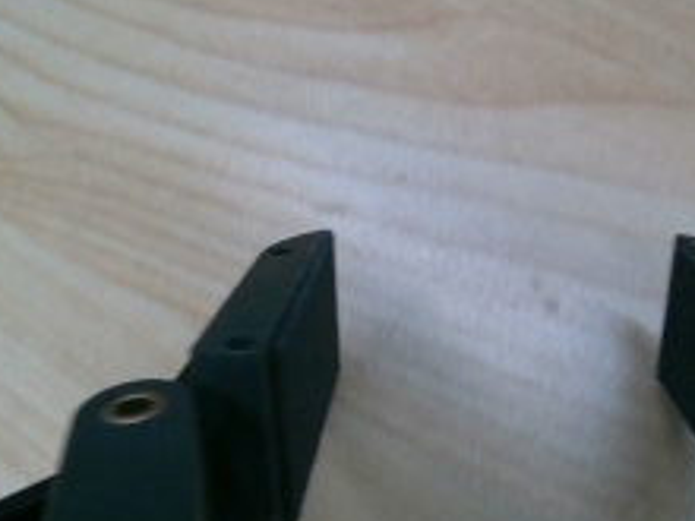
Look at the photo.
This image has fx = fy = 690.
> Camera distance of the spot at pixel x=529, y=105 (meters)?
That's 0.131 m.
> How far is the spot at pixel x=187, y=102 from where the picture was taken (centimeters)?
Somewhere near 14.2 cm.
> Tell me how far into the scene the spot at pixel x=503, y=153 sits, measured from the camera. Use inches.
I'd say 5.0 in.
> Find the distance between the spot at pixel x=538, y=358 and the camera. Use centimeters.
About 10.8 cm.
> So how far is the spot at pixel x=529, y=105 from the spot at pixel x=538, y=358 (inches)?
Roughly 2.0 in.
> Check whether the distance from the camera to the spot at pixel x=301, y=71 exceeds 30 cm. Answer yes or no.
no
